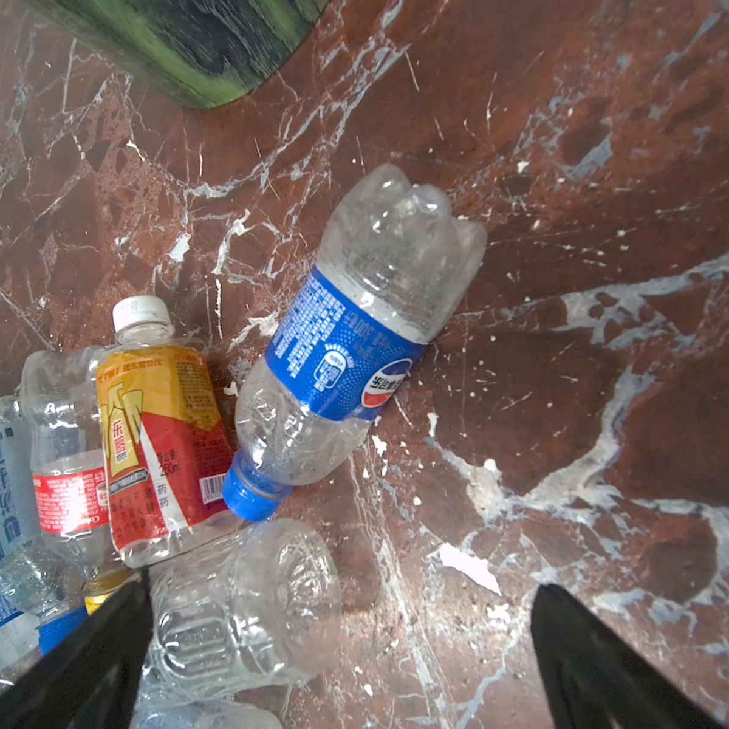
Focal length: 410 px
Q: Can you estimate how wide the blue-labelled bottle at (397, 264) actually is, in centimetres? Number only.
A: 5.4
Q: What does the blue-labelled bottle at (397, 264) measure lengthwise, in centimetres? Number only.
A: 15.7
Q: Need depth of the blue-labelled bottle at (397, 264) from the camera. Report lengths in centimetres. Number only.
A: 14.2
